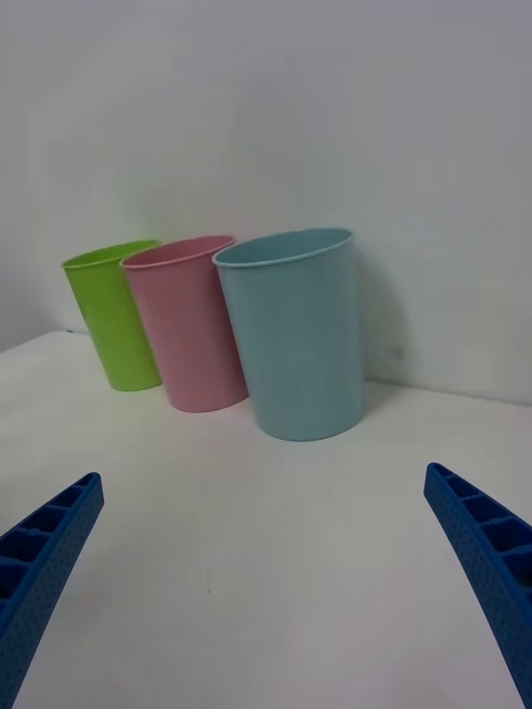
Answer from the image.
From the image, the width of the light blue bin at (293, 334) is estimated at 0.14 metres.
Ranking the pink bin at (188, 322) and the light blue bin at (293, 334) by depth, the farther comes out as the pink bin.
From one end to the other, the light blue bin at (293, 334) is roughly 0.27 metres.
